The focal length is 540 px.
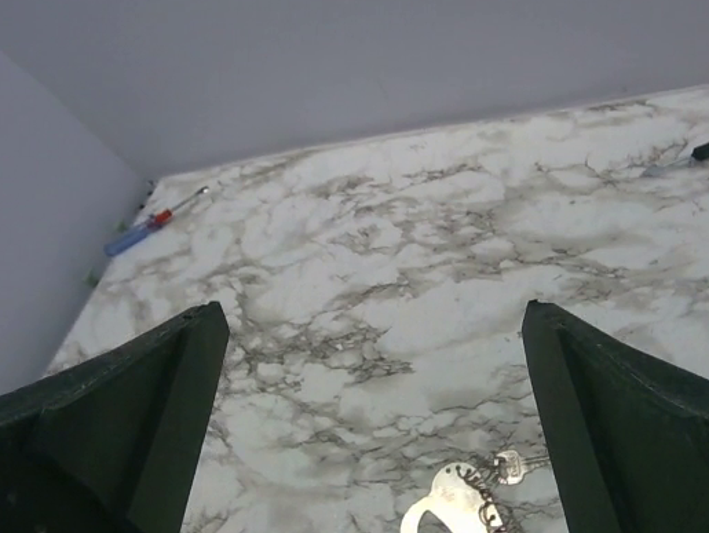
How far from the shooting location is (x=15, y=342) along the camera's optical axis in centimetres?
80.0

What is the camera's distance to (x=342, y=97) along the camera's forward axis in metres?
0.702

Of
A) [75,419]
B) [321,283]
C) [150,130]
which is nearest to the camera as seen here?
[75,419]

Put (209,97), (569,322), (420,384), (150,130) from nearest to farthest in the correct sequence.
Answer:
(569,322), (420,384), (209,97), (150,130)

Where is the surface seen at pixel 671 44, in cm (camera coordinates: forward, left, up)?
(51.4, -32.1, 22.5)

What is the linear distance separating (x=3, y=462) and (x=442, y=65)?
621 mm

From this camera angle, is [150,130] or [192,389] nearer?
[192,389]

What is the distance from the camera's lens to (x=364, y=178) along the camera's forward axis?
0.694m

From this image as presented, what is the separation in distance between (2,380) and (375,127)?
0.624 metres

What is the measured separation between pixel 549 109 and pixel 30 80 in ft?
2.464

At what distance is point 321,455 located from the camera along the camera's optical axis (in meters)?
0.499

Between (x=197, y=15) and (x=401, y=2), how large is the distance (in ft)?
0.841

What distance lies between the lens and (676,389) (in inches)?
3.20

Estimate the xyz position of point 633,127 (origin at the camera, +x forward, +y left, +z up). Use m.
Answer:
(0.542, -0.295, 0.147)

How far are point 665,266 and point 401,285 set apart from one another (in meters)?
0.251

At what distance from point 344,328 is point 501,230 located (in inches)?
7.55

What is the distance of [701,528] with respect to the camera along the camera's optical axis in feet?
0.209

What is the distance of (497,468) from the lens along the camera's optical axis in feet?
1.374

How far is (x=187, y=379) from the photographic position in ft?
0.422

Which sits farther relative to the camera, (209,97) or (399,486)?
(209,97)

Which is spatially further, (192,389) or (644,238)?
(644,238)

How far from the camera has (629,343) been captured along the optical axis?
0.423 m

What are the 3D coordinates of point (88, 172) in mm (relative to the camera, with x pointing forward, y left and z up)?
(901, 432, 153)
